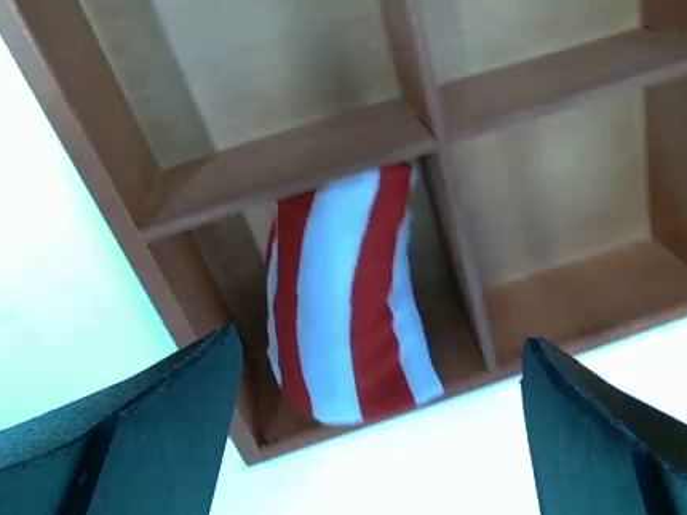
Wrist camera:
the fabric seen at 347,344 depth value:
18.8 centimeters
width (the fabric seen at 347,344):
4.5 centimeters
